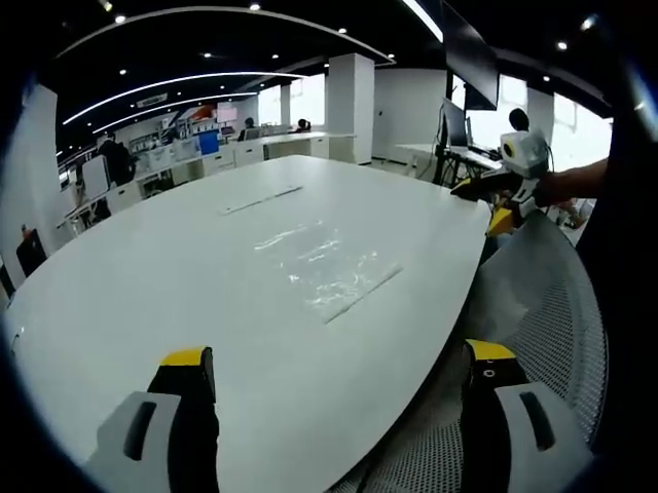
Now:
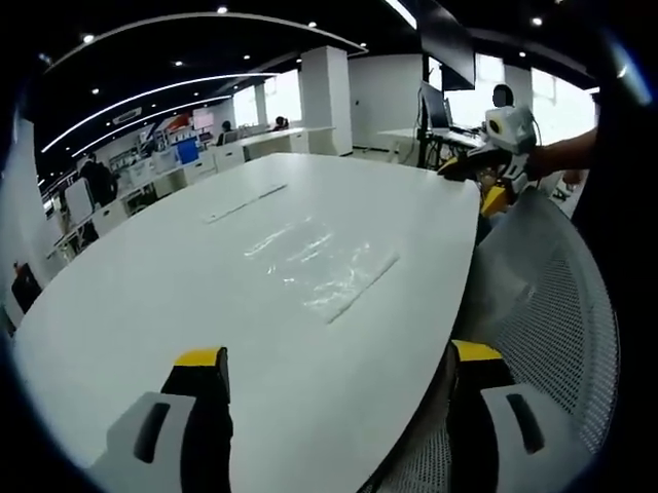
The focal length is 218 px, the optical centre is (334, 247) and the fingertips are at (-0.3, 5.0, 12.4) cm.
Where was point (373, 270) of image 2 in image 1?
[376, 277]
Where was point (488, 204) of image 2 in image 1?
[494, 225]
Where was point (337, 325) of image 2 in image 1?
[335, 325]
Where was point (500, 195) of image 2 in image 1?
[506, 217]
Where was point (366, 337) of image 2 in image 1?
[364, 339]
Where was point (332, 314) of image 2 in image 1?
[331, 314]
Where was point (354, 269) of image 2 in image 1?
[358, 275]
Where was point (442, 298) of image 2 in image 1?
[442, 311]
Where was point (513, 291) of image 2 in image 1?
[513, 317]
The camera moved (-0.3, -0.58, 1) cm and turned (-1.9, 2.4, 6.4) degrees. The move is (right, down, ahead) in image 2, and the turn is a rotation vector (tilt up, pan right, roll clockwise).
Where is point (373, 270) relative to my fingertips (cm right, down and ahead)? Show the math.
In image 1: (376, 277)
Lens distortion: small
With the camera's turn undone = (376, 277) rotated by (1.9, -2.4, -6.4) degrees = (369, 265)
Shift in y = 265 - 270 = -5 px, too small to triangulate
Depth ~ 33.6 cm
Right of the camera ~ 6.1 cm
Down from the camera ~ 3.7 cm
From the fingertips = (right, down, depth) - fingertips = (6.1, 3.7, 33.6) - (-0.3, 5.0, 12.4) = (6.4, -1.3, 21.2) cm
Between the fingers? no
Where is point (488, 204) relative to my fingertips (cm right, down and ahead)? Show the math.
In image 1: (494, 225)
Lens distortion: too large to triangulate
Depth ~ 22.3 cm
Right of the camera ~ 19.7 cm
Down from the camera ~ -5.4 cm
From the fingertips = (right, down, depth) - fingertips = (19.7, -5.4, 22.3) - (-0.3, 5.0, 12.4) = (20.0, -10.4, 9.9) cm
Between the fingers? no
